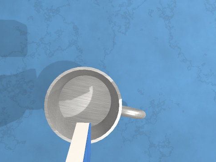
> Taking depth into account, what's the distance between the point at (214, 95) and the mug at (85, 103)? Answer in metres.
0.202 m
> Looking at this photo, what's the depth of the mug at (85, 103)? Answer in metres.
0.257 m
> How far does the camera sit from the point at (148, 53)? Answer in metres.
0.275 m
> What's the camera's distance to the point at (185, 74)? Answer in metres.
0.280 m
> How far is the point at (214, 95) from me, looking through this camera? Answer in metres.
0.283 m
